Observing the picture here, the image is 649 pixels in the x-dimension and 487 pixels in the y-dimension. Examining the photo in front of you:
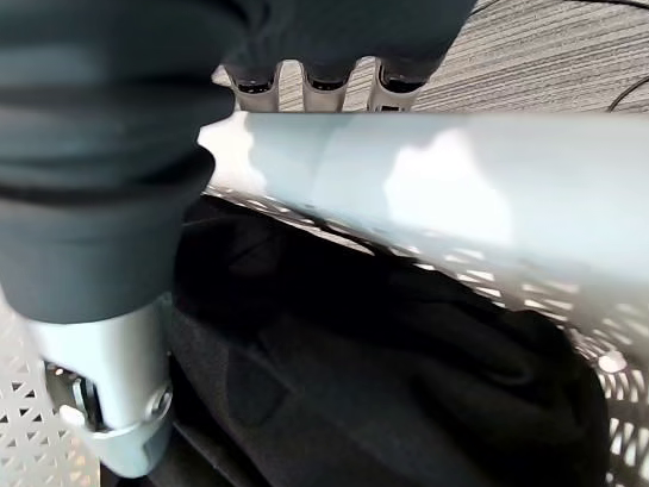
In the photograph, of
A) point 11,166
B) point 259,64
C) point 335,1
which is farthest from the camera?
point 259,64

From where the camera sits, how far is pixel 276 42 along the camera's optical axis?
0.073 meters

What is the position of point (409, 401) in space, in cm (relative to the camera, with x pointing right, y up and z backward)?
(2.3, -4.3, -10.2)

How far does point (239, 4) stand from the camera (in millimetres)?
50

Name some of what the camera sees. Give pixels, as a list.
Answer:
- black garment [376, 364]

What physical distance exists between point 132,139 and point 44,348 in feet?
0.104

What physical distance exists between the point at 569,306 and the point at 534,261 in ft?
0.075

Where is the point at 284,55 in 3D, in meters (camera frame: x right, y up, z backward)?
(-0.009, 0.040, -0.082)

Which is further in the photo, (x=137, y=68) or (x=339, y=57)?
(x=339, y=57)

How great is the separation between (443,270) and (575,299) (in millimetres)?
33

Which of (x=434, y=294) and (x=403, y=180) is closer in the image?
(x=403, y=180)

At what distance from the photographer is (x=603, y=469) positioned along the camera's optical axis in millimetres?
96

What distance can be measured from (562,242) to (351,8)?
0.053 m

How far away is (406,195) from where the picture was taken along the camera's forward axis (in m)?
0.077

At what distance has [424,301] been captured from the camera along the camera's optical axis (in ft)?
0.397

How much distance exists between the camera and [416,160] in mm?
75

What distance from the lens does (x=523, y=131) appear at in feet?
0.218

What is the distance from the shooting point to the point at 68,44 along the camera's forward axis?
0.115ft
